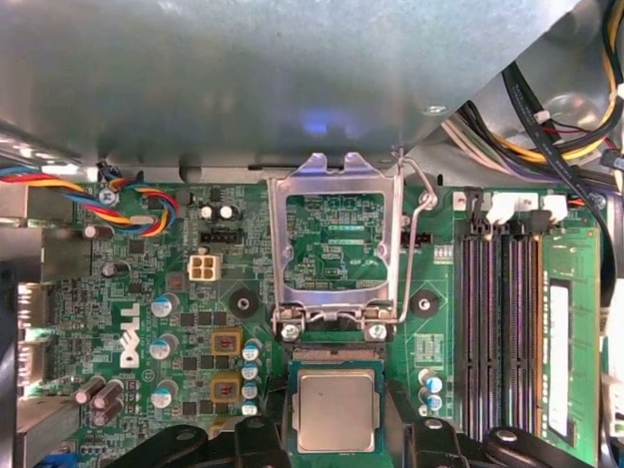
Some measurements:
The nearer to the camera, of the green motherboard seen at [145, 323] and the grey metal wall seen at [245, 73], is the grey metal wall.
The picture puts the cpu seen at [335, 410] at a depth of 0.15 meters.
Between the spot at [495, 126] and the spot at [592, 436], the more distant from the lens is the spot at [495, 126].
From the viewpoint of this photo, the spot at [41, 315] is 0.16 meters away.
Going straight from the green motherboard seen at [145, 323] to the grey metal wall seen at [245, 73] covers 0.12 meters.
